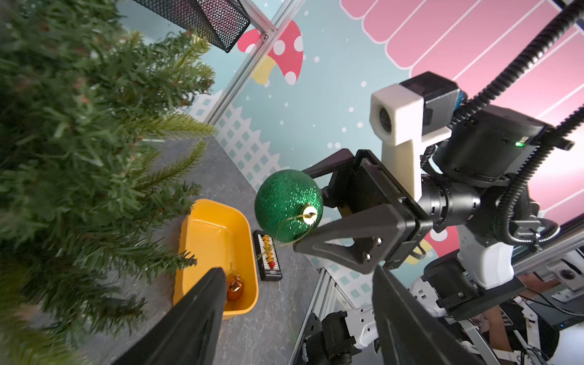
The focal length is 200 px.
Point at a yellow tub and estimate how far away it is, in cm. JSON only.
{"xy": [216, 232], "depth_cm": 55.0}
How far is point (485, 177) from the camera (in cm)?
18.9
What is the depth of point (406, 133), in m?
0.14
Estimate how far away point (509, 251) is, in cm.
21.2
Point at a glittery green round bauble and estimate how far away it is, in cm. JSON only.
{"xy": [289, 192], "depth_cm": 14.6}
